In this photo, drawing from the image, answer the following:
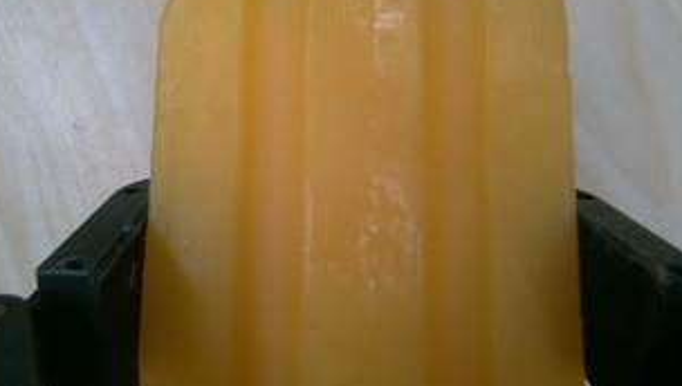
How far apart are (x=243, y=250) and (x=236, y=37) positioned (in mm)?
34

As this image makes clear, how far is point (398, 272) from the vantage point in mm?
76

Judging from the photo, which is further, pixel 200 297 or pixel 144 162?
pixel 144 162

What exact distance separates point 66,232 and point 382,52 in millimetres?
103

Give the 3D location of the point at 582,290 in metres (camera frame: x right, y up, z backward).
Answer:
(0.038, -0.015, -0.081)

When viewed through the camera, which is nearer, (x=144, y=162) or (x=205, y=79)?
(x=205, y=79)

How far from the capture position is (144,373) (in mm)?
74

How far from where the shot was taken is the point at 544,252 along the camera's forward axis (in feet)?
0.262

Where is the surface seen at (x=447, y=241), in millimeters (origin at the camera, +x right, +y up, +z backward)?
(16, -7, -78)

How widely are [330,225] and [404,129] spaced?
1.9cm

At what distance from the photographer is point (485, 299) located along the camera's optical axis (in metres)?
0.078

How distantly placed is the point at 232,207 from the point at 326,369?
28 millimetres

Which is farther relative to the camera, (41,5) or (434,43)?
(41,5)

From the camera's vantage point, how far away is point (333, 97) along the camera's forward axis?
0.251 feet

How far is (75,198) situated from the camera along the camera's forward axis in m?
0.131

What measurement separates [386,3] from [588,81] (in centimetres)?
9.1

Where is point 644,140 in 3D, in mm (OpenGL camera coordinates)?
(86, 15, -145)

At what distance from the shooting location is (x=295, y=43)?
3.06 inches

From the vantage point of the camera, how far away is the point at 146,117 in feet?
0.440

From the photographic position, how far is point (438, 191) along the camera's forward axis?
0.257 ft
